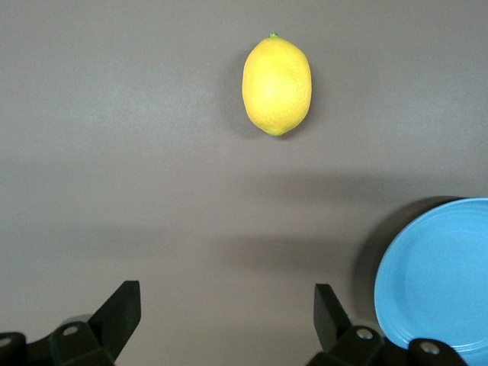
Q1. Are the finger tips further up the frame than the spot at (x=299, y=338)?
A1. Yes

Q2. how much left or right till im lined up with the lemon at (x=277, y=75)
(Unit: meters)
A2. Right: 0.036 meters

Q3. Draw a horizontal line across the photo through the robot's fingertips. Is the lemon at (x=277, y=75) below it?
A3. No

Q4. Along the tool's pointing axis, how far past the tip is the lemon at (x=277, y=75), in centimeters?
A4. ~9.2 centimeters

